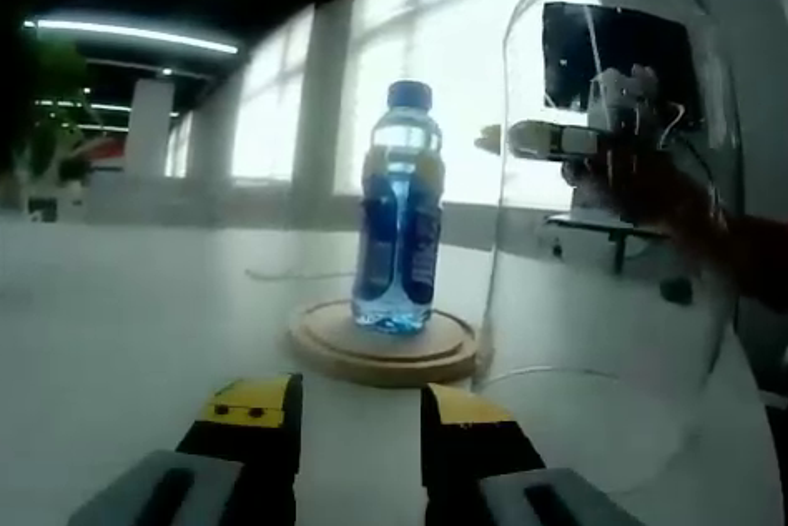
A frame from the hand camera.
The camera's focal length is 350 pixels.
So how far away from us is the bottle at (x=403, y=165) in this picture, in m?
0.266 m or so.

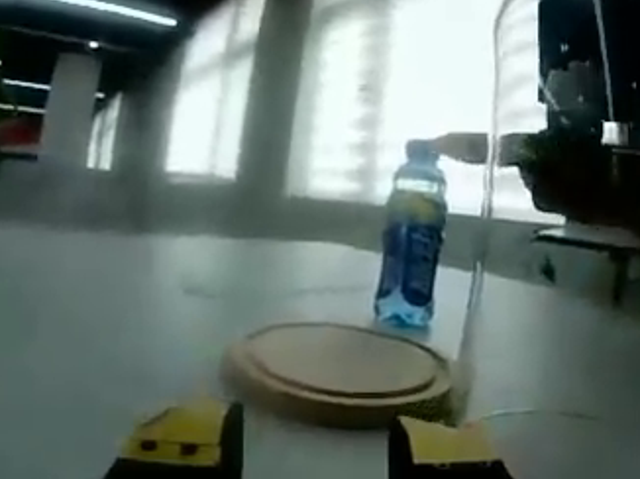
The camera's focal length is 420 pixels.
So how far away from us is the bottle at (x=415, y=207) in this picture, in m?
0.455 m or so.

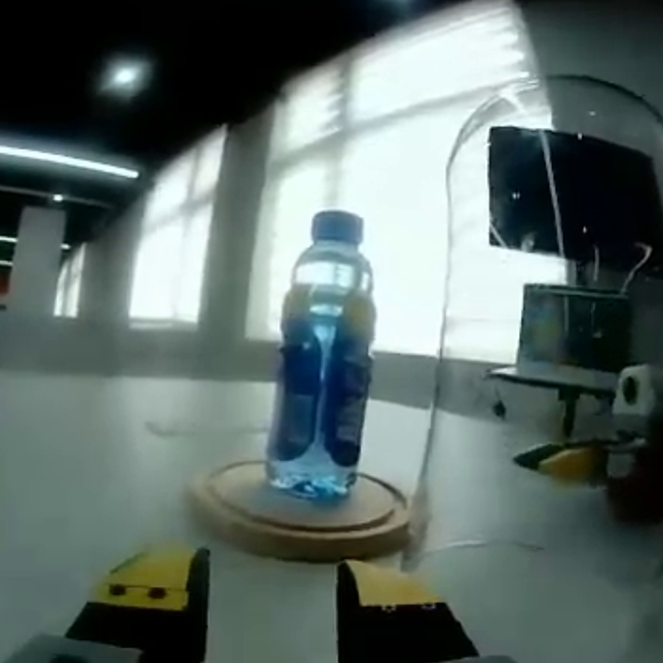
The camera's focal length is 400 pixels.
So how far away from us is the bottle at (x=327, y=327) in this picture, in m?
0.264 m or so.

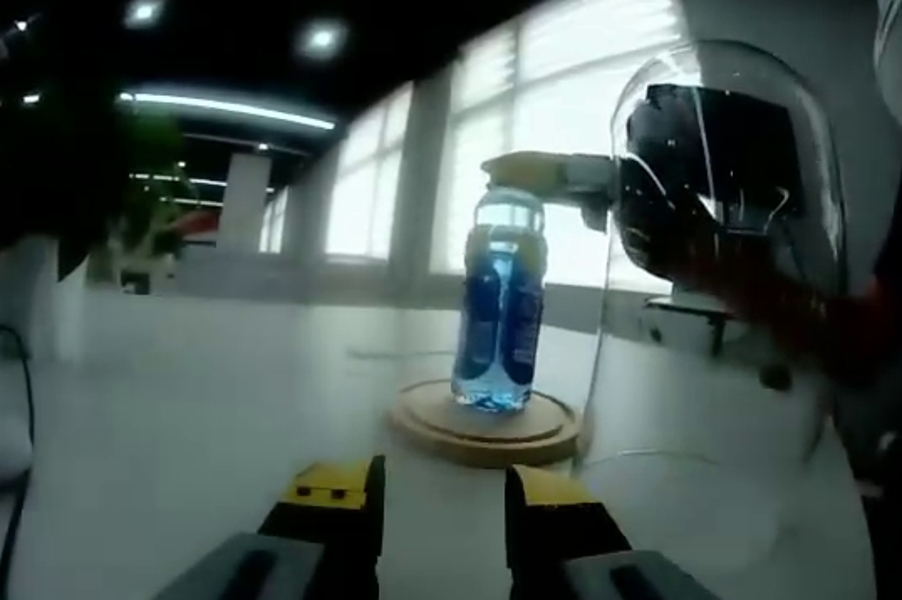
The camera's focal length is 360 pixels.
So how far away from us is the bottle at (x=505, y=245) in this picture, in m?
0.265 m or so.

